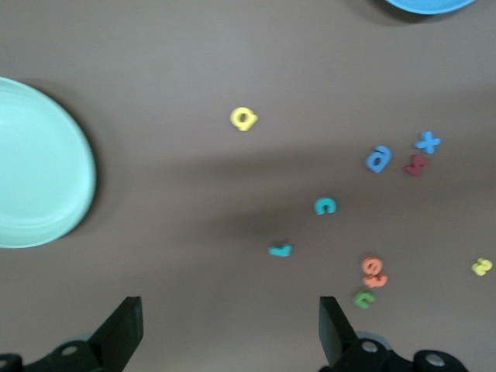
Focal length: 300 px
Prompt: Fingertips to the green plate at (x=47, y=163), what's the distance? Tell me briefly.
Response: Distance from the claw tips to the green plate at (x=47, y=163) is estimated at 31.9 cm.

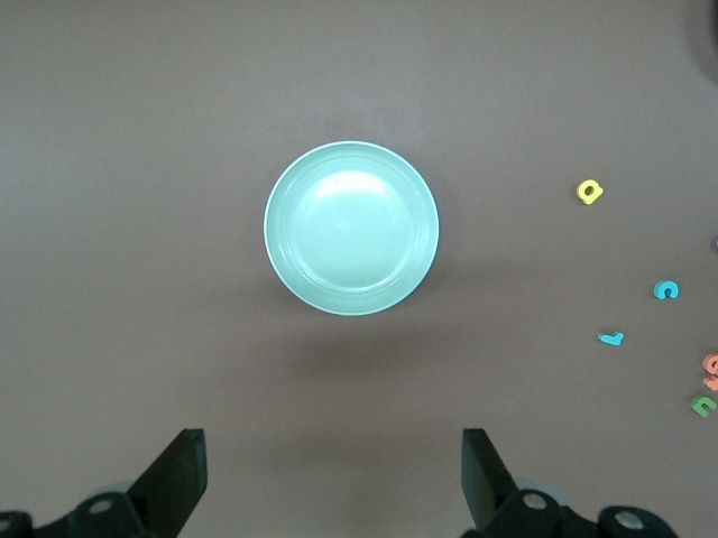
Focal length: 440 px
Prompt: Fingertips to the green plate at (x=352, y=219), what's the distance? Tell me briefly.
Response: Distance from the claw tips to the green plate at (x=352, y=219) is estimated at 36.8 cm.

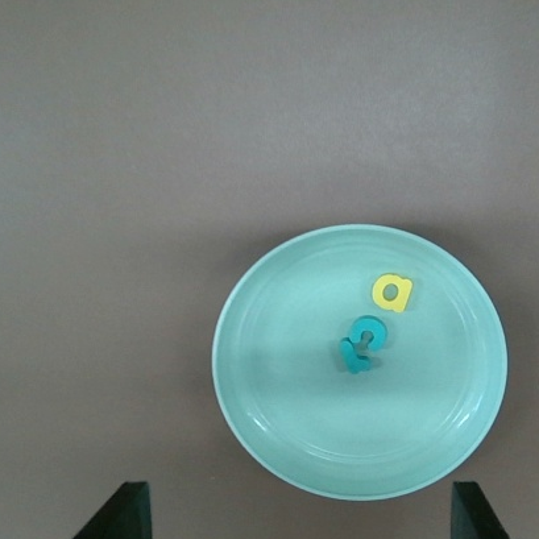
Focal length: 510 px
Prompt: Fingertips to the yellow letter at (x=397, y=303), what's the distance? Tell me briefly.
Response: Distance from the claw tips to the yellow letter at (x=397, y=303) is estimated at 20.0 cm.

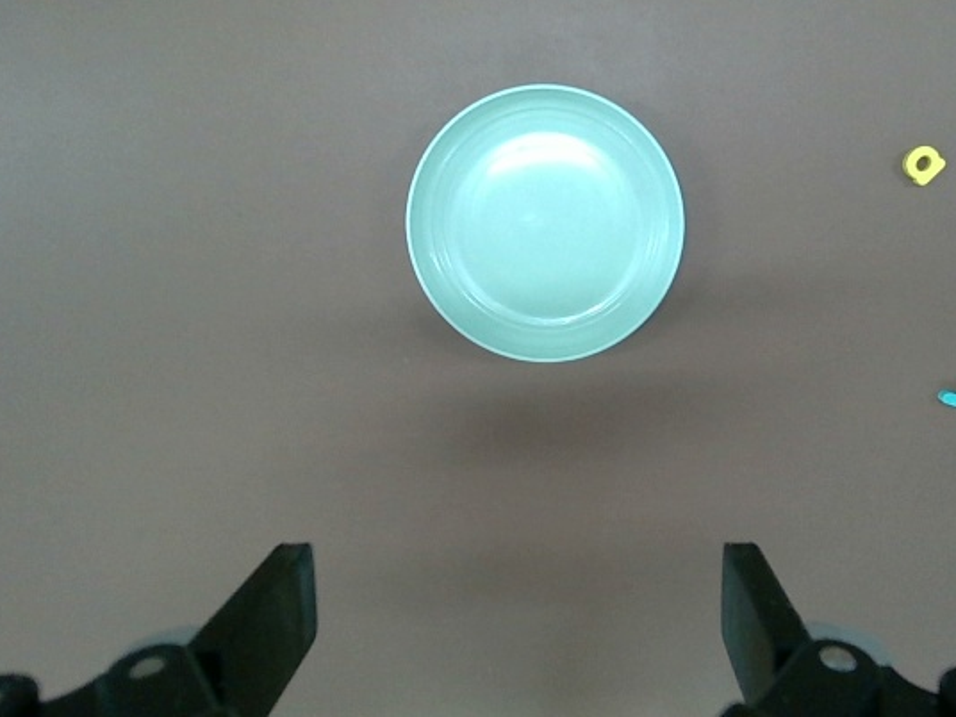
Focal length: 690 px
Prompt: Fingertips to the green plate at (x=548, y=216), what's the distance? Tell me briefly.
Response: Distance from the claw tips to the green plate at (x=548, y=216) is estimated at 36.7 cm.

